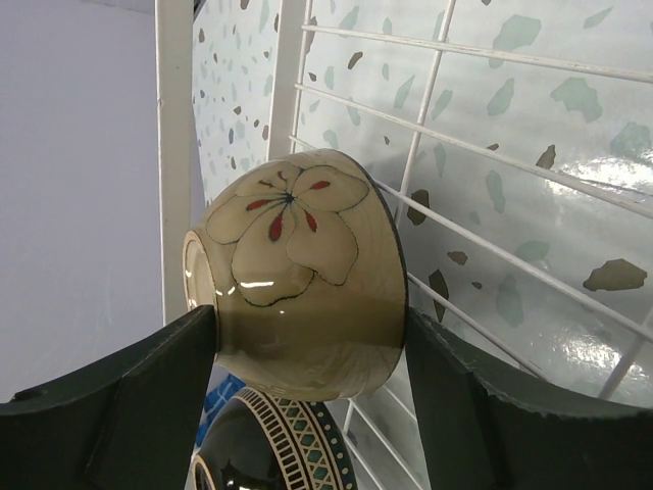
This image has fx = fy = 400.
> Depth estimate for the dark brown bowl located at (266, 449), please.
20 centimetres
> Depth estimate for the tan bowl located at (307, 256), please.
13 centimetres
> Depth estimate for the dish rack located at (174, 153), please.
18 centimetres
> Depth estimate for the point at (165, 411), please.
10 centimetres
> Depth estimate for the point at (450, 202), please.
19 centimetres
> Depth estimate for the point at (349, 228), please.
13 centimetres
